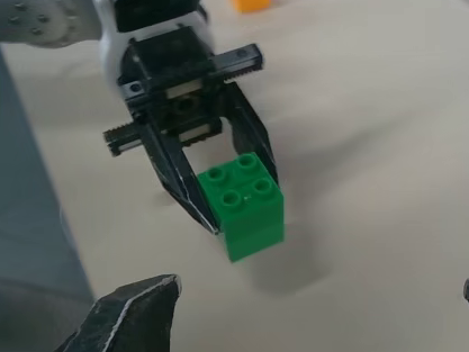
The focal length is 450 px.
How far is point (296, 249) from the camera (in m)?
0.253
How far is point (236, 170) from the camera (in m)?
0.213
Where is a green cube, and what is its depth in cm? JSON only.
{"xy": [244, 197], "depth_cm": 20.8}
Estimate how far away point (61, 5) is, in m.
0.268
